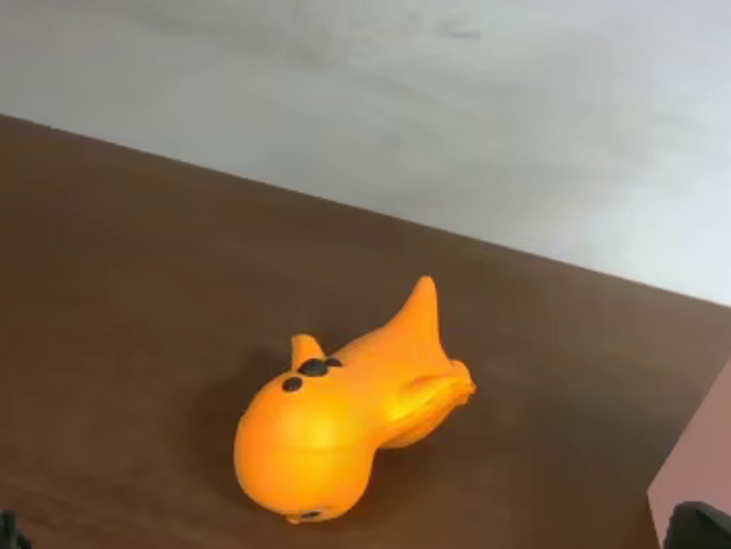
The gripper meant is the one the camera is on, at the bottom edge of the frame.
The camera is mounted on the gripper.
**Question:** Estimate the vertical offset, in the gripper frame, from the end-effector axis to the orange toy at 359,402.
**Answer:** down by 9.8 centimeters

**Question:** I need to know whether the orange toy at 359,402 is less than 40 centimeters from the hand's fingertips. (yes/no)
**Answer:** yes

